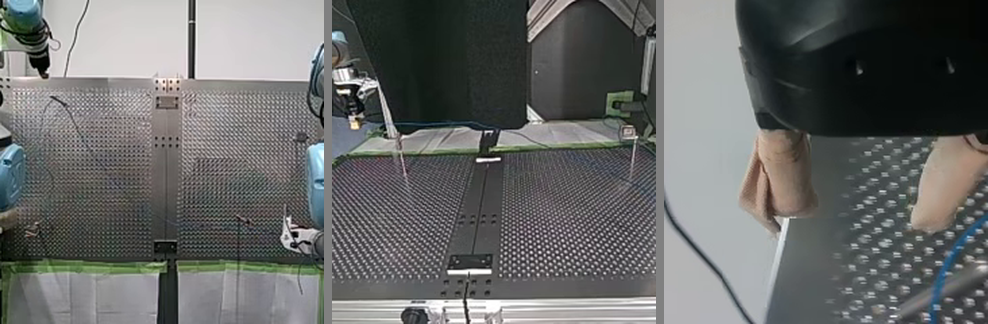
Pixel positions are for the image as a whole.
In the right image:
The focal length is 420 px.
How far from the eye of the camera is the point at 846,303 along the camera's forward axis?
0.36 meters

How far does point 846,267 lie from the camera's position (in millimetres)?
374

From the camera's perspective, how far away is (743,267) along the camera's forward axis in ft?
1.23

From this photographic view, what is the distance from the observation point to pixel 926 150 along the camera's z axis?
0.45 meters

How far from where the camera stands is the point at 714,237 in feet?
1.26

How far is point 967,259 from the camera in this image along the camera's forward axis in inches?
15.54

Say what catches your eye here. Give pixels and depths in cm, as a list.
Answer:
- post (944, 292): 27.0 cm

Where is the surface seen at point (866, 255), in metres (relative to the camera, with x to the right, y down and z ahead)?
(0.037, 0.085, 0.383)

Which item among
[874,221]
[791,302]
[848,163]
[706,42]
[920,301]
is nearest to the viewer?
[920,301]

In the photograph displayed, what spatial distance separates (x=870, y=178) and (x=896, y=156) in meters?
0.04

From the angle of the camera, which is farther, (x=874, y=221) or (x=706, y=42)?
(x=706, y=42)

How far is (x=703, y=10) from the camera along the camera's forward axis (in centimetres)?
53.6

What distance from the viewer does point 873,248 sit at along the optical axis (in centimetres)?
38.7

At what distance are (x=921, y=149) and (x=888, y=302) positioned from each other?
0.17 metres

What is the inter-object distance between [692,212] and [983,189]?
0.953 feet

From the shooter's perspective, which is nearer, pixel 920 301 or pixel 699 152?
pixel 920 301

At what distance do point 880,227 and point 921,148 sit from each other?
0.348 feet

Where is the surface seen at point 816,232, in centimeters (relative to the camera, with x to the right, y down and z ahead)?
(-0.9, 6.5, 38.7)
